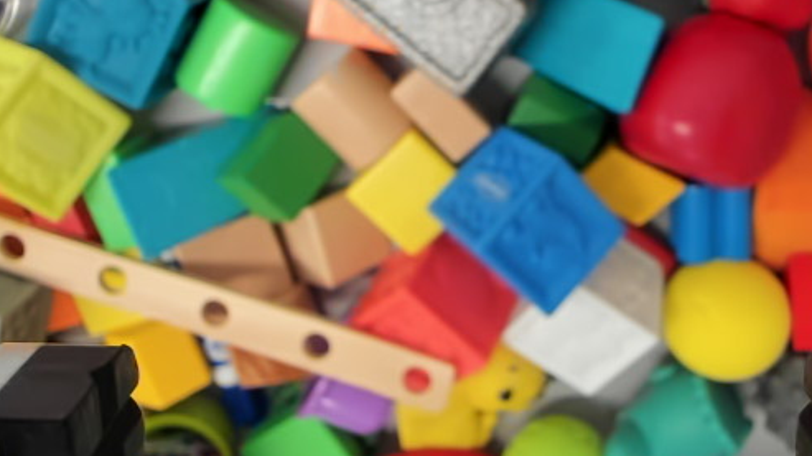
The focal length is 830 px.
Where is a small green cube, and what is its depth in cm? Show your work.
Position in the image: (285, 165)
Opposite edges: (247, 206), (315, 134)
Span in the image = √((315 − 247)² + (206 − 134)²) = 99 px
Physical span ≈ 4.6 cm
Distance from the camera = focal length × physical span / span in the image = 830 × 4.6 / 99 = 38.6 cm
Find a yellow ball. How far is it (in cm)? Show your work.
Position in the image: (728, 318)
Opposite edges: (664, 321), (789, 321)
Span in the image = 789 − 664 = 125 px
Physical span ≈ 5.8 cm
Distance from the camera = focal length × physical span / span in the image = 830 × 5.8 / 125 = 38.5 cm
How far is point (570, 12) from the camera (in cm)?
37.6
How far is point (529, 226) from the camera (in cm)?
34.6
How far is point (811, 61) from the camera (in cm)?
38.9
